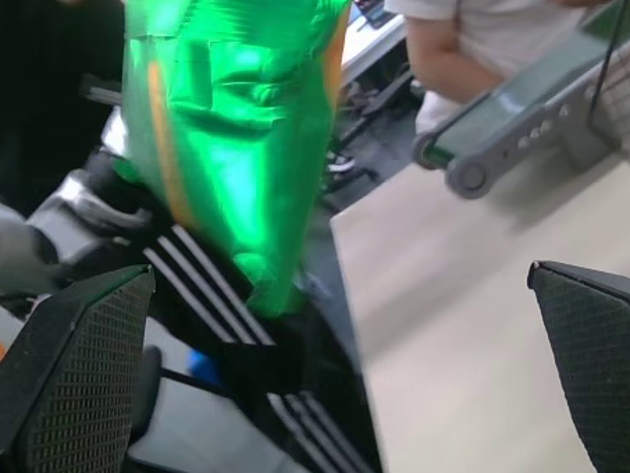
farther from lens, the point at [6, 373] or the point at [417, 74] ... point at [417, 74]
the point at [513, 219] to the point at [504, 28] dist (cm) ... 55.4
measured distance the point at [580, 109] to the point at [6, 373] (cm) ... 46.4
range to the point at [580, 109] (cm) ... 43.9
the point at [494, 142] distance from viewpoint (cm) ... 43.9
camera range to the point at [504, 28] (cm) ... 90.2
